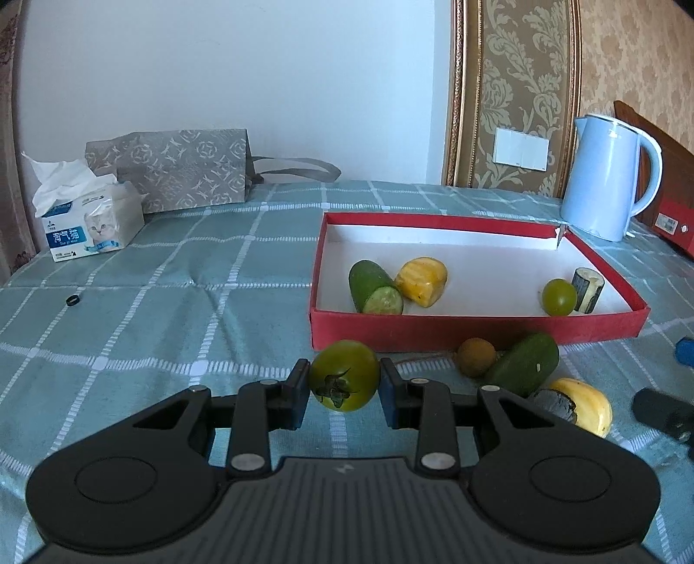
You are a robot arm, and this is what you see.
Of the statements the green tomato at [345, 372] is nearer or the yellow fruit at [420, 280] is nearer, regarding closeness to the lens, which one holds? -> the green tomato is nearer
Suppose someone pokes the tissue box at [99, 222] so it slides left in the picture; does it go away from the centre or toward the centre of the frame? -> away from the centre
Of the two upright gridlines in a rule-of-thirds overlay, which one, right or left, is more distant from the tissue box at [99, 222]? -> right
